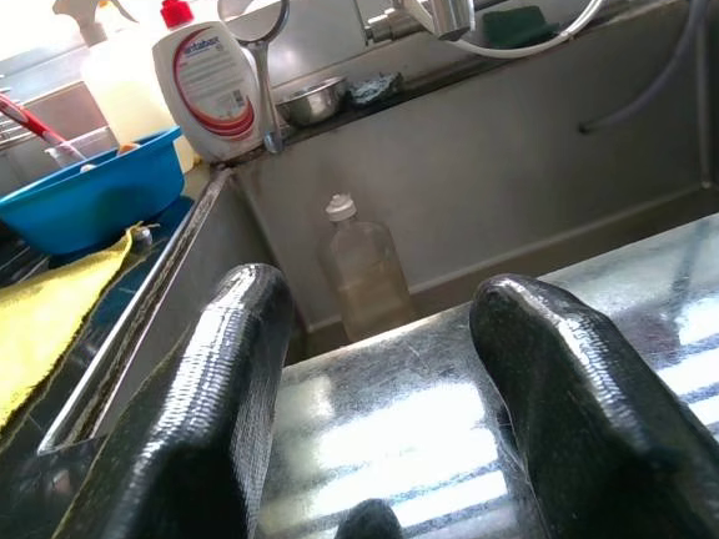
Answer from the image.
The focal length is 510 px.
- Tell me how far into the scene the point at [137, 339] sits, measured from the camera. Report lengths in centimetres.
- about 23.5 centimetres
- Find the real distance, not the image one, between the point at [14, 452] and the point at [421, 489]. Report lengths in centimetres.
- about 14.7 centimetres
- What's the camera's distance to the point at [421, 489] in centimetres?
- about 9.8 centimetres
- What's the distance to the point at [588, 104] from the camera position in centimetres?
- about 56.9 centimetres
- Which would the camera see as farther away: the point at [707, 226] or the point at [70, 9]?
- the point at [70, 9]
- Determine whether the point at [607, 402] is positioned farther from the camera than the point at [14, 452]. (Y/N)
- N
